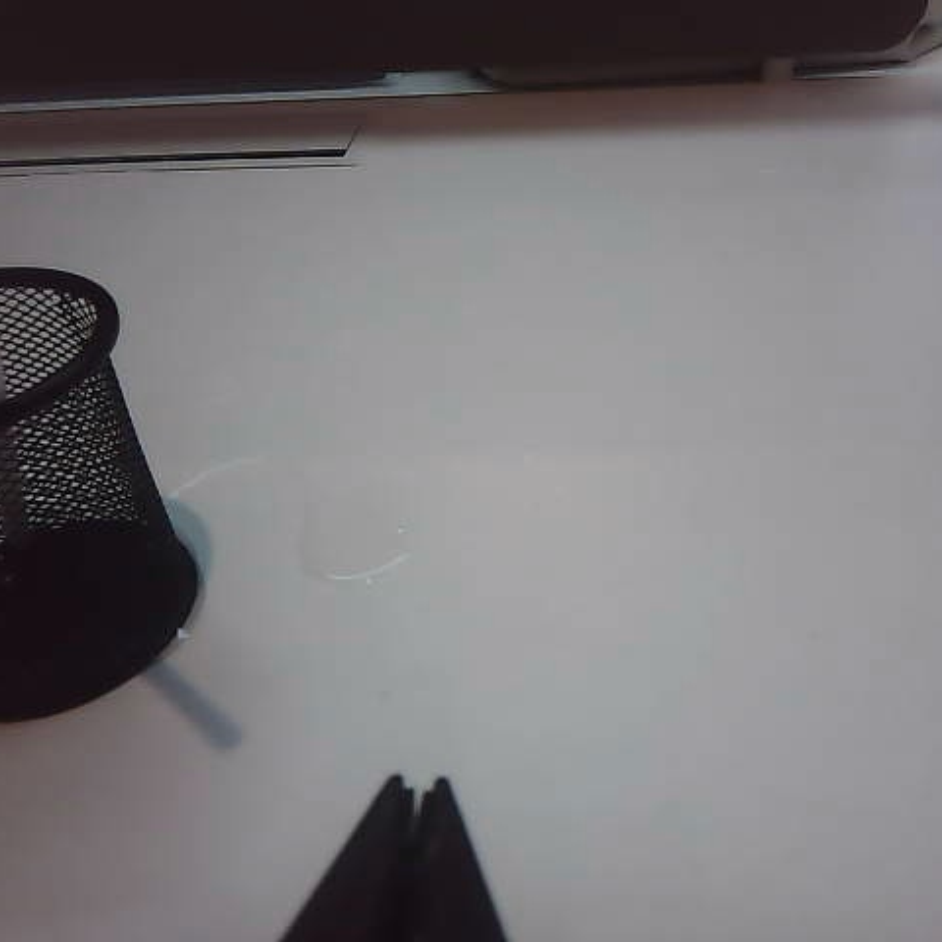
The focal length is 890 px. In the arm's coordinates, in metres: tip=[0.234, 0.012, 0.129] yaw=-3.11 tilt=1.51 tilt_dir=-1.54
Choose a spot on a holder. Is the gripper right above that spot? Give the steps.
Holder: pixel (12, 511)
Spot straight below the gripper: below the image
Error right in the image ≈ -0.124 m
Error up in the image ≈ 0.125 m
Image right, in the arm's axes = (cos(yaw), sin(yaw)) = (cos(-3.11), sin(-3.11)) = (-1.000, -0.032)
Image up, in the arm's axes = (-sin(yaw), cos(yaw)) = (0.032, -1.000)
Move = error right × image right + error up × image up = -0.124 × (-1.000, -0.032) + 0.125 × (0.032, -1.000) = (0.128, -0.121) m
Goal = tip + move = (0.234, 0.012) + (0.128, -0.121) = (0.362, -0.109) m
Distance to move = √(0.128² + (-0.121)²) = 0.176 m
Lined up (within 0.02 m)? 0.176 ≥ 0.02, so no
